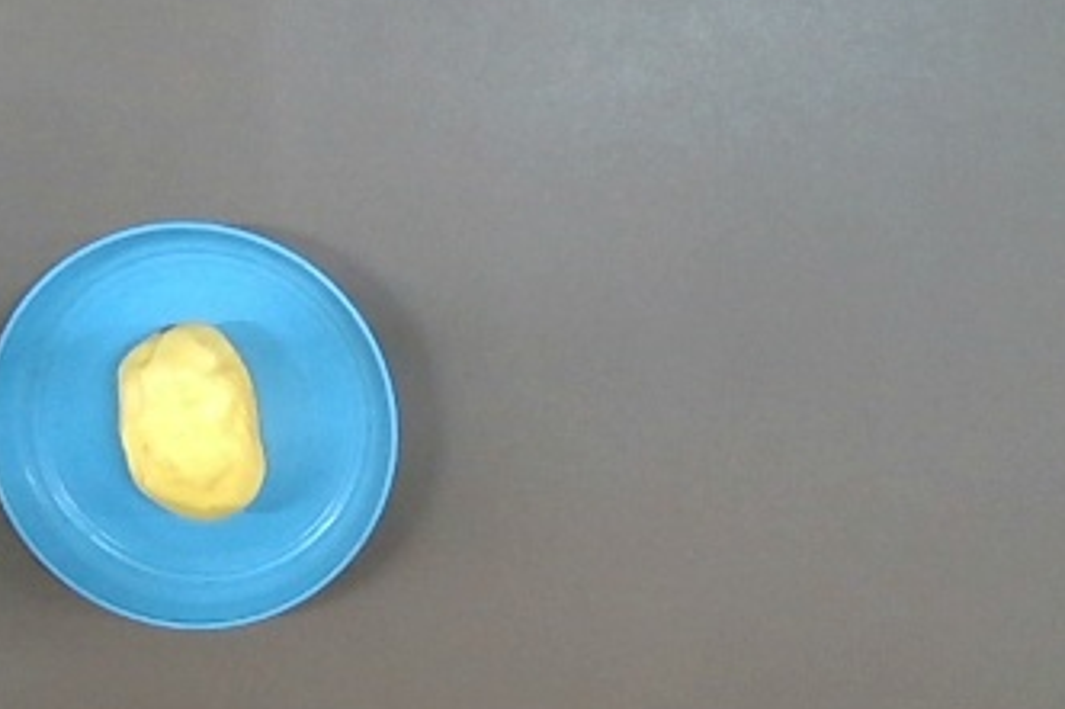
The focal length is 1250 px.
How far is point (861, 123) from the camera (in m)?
0.579
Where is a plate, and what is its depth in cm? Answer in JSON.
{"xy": [161, 569], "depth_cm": 61.2}
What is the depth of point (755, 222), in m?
0.588
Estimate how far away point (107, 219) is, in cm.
59.4
